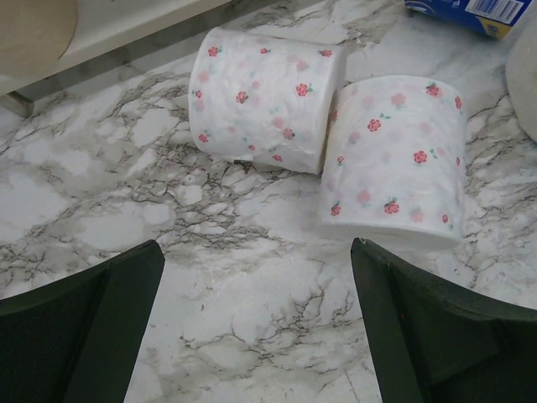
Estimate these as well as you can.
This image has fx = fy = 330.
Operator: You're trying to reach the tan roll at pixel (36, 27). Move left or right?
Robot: left
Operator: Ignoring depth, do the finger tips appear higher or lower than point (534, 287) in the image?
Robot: higher
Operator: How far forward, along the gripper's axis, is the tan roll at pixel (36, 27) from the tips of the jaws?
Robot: around 24.3 centimetres
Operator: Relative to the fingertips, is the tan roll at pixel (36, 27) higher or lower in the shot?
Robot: higher
